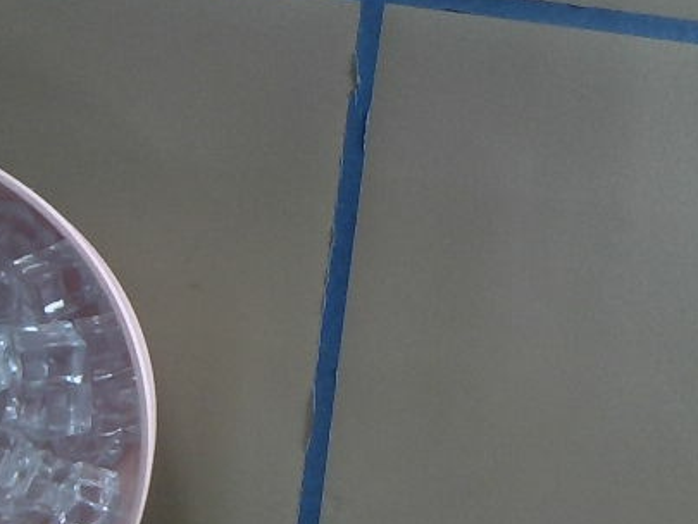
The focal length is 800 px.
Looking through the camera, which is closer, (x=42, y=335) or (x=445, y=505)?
(x=42, y=335)

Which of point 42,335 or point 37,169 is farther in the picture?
point 37,169

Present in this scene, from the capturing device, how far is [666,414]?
356mm

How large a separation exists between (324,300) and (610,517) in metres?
0.164

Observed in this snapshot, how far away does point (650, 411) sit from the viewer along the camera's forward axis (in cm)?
35.6

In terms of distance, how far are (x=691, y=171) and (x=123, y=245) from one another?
0.839ft

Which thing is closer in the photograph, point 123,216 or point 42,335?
point 42,335

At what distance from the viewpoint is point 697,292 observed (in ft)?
1.164

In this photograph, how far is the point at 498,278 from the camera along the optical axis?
13.99 inches

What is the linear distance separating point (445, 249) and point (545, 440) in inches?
3.86

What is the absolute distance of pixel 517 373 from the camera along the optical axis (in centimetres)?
35.6

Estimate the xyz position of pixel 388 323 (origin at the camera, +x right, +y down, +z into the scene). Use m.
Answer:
(0.018, 0.027, 0.356)

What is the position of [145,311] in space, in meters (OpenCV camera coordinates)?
(-0.090, 0.022, 0.357)

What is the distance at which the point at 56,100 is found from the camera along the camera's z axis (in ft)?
1.167

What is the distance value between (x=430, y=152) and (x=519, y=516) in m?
0.169

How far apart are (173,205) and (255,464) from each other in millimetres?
121

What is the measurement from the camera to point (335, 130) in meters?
0.355

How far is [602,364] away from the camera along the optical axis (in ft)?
1.167

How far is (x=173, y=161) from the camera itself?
14.00 inches

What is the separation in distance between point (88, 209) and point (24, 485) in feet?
0.394

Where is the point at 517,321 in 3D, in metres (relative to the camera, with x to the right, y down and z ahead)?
(0.076, 0.027, 0.356)
